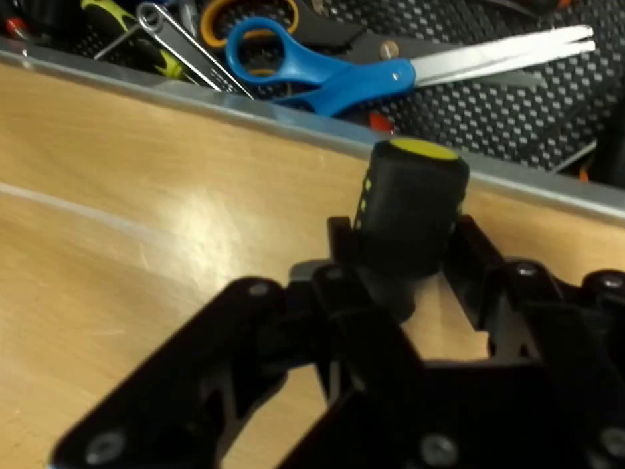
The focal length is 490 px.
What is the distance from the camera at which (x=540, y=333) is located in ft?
0.302

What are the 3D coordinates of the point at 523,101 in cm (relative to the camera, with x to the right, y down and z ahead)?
(11.4, -7.2, 25.9)

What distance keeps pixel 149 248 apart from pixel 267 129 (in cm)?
8.0

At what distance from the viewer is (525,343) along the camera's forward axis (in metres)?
0.096

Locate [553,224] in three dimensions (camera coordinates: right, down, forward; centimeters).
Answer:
(7.9, -0.3, 15.7)

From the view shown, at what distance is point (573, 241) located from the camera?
156mm

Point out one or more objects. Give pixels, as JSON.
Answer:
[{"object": "yellow cap", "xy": [425, 149]}]

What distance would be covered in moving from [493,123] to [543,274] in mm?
171

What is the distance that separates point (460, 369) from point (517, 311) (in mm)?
21

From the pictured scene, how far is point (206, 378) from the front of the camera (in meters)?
0.091

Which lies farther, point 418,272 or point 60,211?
point 60,211

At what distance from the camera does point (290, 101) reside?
0.907 ft

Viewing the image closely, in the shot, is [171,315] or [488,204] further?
[171,315]

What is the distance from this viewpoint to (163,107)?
0.638 ft

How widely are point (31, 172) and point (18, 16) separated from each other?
14.8cm

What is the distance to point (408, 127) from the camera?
284 millimetres

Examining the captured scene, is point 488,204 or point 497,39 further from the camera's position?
point 497,39

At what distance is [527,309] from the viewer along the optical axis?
100 mm
